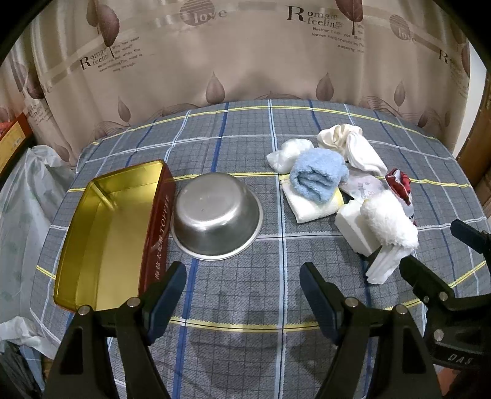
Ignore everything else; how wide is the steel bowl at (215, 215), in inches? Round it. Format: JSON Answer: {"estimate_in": 4}
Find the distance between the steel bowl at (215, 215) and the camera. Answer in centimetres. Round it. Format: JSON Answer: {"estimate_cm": 20}
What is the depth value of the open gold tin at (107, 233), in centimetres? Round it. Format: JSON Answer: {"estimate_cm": 25}
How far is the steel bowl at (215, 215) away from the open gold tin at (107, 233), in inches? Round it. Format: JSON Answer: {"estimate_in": 8}
